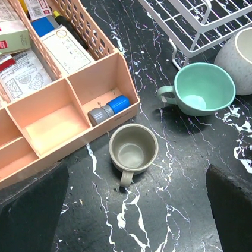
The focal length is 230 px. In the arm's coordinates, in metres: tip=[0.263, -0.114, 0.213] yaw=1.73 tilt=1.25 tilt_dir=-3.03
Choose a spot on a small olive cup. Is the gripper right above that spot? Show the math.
Small olive cup: pixel (132, 150)
Going straight down, the gripper lands at: (120, 203)
Offset right in the image ≈ 0.017 m
Offset up in the image ≈ 0.078 m
Image right, in the arm's axes = (cos(yaw), sin(yaw)) = (cos(1.73), sin(1.73)) = (-0.159, 0.987)
Image up, in the arm's axes = (-sin(yaw), cos(yaw)) = (-0.987, -0.159)
Move = offset right × image right + offset up × image up = 0.017 × (-0.159, 0.987) + 0.078 × (-0.987, -0.159) = (-0.080, 0.004) m
Target = tip + move = (0.263, -0.114) + (-0.080, 0.004) = (0.183, -0.110) m
Length of the move = √((-0.080)² + 0.004²) = 0.080 m
Lined up (within 0.02 m)? 0.080 ≥ 0.02, so no
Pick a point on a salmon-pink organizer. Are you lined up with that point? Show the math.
Salmon-pink organizer: pixel (48, 119)
Going straight down, the gripper lands at: (120, 203)
Offset right in the image ≈ -0.109 m
Offset up in the image ≈ 0.113 m
Image right, in the arm's axes = (cos(yaw), sin(yaw)) = (cos(1.73), sin(1.73)) = (-0.159, 0.987)
Image up, in the arm's axes = (-sin(yaw), cos(yaw)) = (-0.987, -0.159)
Move = offset right × image right + offset up × image up = -0.109 × (-0.159, 0.987) + 0.113 × (-0.987, -0.159) = (-0.094, -0.126) m
Target = tip + move = (0.263, -0.114) + (-0.094, -0.126) = (0.169, -0.240) m
Length of the move = √((-0.094)² + (-0.126)²) = 0.157 m
Lined up (within 0.02 m)? 0.157 ≥ 0.02, so no
